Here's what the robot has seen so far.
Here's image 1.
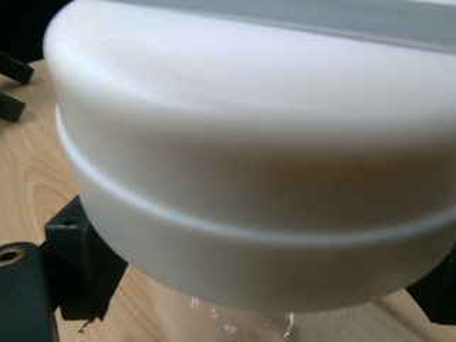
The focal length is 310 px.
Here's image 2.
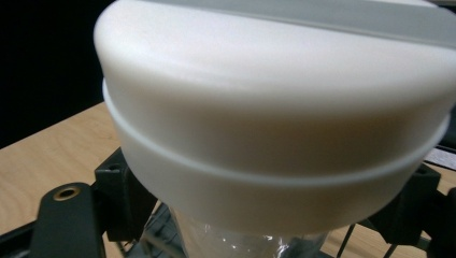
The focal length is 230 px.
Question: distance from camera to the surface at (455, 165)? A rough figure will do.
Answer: 35 cm or so.

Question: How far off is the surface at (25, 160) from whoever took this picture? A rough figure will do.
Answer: Estimated at 38 cm.

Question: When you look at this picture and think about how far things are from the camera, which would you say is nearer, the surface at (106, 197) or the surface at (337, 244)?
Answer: The surface at (106, 197).

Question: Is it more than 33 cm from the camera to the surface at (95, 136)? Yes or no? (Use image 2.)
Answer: Yes

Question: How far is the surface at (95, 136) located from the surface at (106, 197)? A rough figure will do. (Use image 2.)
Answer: Best guess: 42 cm.

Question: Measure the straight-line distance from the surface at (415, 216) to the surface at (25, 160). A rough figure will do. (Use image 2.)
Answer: Looks like 50 cm.

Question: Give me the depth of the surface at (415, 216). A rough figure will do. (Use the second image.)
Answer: Its depth is about 7 cm.

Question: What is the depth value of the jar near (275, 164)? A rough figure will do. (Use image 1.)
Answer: About 4 cm from the camera.

